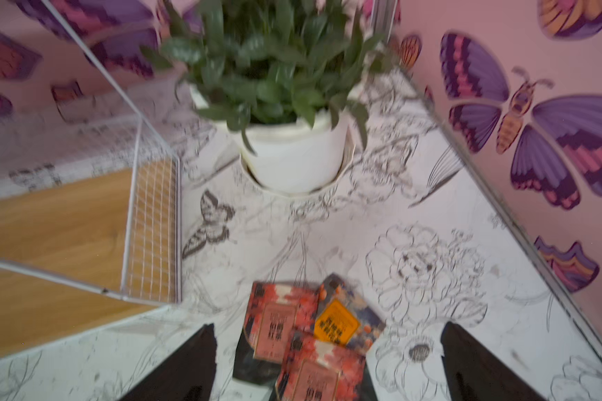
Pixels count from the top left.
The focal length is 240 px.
In which direction and by how much should the end effector translate sideways to align with the plant at pixel column 293, row 155? Give it in millimeters. -> 37 mm to the left
up or down in the picture so the gripper points at the plant at pixel column 293, row 155 -> up
How far does the hand have to reach forward to get level with the plant at pixel column 293, row 155? Give it in millimeters. -> ~166 mm
